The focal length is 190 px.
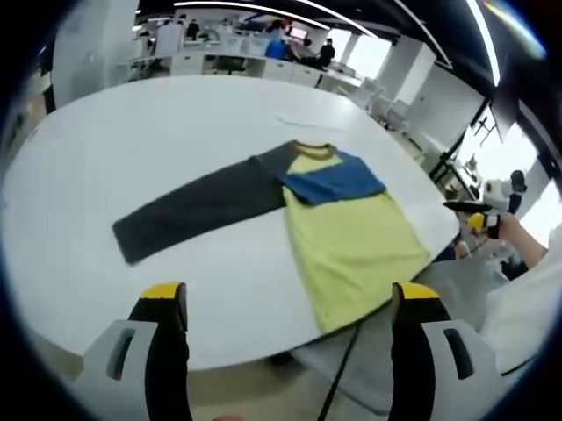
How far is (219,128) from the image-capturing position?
1.495 feet

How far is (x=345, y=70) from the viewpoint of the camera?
347.9 cm

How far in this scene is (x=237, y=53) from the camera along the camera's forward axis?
5.405 feet

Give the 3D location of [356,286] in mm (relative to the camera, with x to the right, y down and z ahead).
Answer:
(117, 138, 283)

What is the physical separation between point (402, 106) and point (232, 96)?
3837 mm

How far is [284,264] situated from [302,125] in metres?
0.496

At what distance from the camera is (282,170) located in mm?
411

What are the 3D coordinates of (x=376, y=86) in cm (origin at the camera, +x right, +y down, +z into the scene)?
(122.0, -166.8, 198.7)

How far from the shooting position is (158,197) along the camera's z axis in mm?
272

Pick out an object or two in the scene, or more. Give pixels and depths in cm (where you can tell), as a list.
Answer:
- shirt [351, 238]: 34.7 cm
- table [105, 132]
- dark grey sleeve [198, 206]: 29.0 cm

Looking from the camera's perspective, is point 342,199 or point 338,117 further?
point 338,117

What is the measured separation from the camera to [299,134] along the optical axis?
0.553 metres

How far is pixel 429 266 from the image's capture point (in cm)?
37.8

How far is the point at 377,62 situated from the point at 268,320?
21.044 feet

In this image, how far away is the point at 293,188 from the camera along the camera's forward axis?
37.1 centimetres

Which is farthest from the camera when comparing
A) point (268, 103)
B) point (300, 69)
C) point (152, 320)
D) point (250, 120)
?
point (300, 69)

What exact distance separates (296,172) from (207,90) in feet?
1.918

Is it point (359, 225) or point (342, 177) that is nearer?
point (359, 225)
